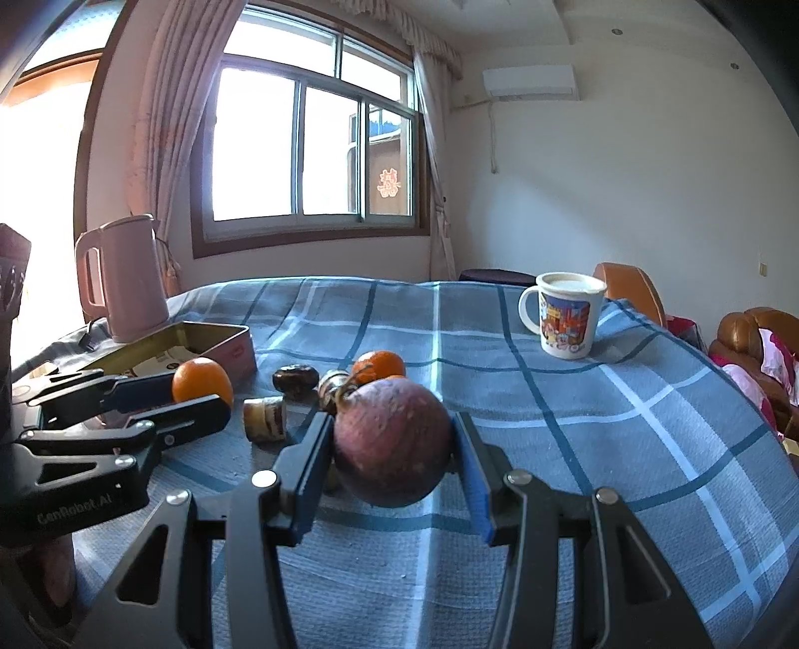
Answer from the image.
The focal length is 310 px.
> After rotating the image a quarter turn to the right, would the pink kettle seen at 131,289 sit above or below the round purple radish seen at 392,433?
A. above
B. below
A
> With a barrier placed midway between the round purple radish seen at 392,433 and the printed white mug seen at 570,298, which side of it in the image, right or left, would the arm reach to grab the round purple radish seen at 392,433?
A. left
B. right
A
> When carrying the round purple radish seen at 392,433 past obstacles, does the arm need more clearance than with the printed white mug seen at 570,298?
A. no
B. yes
A
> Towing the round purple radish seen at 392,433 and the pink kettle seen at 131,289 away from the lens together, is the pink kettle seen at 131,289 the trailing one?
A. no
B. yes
A
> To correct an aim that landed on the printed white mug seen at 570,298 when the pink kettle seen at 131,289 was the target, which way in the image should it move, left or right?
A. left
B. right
A
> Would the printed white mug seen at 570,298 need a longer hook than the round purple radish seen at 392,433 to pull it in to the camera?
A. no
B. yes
B
